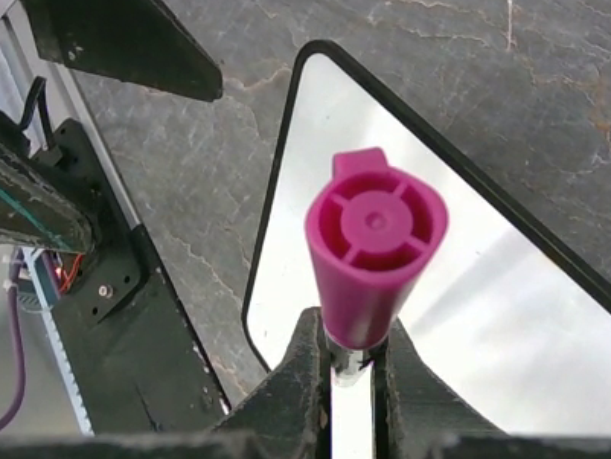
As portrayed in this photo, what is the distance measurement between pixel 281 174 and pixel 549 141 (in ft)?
0.52

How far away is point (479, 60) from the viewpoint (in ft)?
1.23

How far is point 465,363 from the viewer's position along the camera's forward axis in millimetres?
228

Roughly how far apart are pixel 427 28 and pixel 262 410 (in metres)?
0.36

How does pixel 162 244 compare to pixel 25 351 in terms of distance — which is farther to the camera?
pixel 25 351

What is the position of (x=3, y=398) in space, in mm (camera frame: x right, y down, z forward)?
(-264, 149, 541)

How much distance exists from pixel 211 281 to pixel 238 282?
26mm

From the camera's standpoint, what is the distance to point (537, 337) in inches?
7.69

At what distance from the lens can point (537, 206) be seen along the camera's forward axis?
0.33 metres

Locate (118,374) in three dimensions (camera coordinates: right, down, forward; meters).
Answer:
(-0.144, 0.113, 0.473)

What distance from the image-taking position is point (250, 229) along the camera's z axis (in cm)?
44.0

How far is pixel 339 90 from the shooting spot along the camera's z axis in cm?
25.2

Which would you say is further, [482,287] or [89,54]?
[89,54]

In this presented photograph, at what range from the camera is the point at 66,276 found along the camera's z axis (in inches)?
20.52

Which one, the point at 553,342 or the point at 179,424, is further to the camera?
the point at 179,424

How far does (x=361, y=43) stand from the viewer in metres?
0.43

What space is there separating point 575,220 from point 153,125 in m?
0.36
